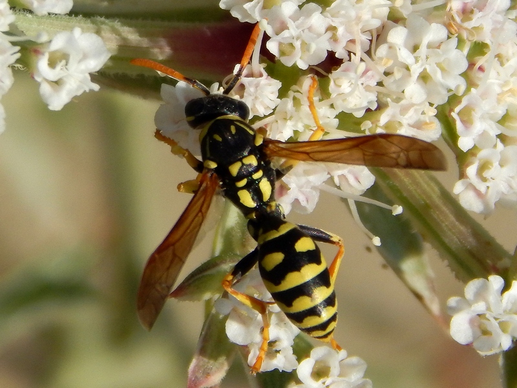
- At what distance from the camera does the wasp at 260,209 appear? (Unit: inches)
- ~2.4 inches
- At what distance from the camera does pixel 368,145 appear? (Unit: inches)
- ~2.2 inches
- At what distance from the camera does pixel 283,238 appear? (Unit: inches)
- ~2.2 inches
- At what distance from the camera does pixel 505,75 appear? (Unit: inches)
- ~2.4 inches
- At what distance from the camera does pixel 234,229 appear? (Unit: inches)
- ~2.5 inches
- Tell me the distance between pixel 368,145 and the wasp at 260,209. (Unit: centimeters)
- ~0.9 centimeters
